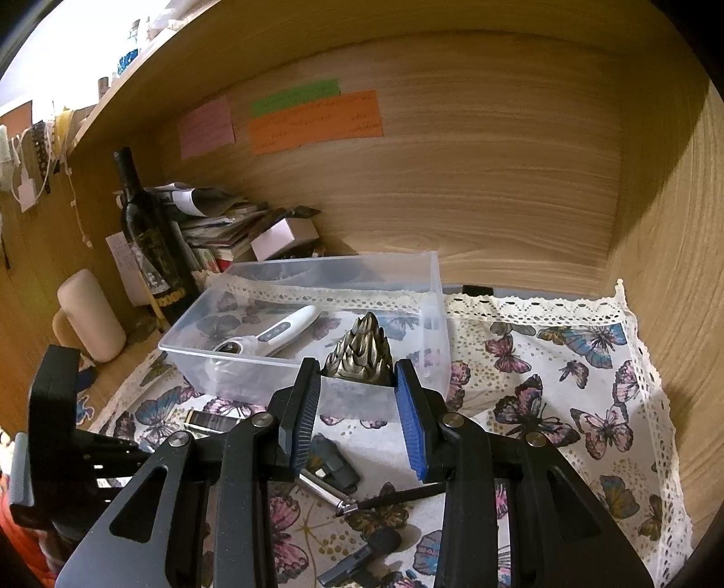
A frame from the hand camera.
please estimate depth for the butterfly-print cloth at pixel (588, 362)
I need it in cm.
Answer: Approximately 20.8cm
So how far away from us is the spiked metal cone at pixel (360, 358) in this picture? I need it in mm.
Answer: Approximately 117mm
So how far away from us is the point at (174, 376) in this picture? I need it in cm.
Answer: Approximately 28.3cm
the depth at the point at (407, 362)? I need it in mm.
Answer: Approximately 118mm
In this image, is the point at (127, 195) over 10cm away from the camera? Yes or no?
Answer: Yes
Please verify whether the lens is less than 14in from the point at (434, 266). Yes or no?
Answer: Yes
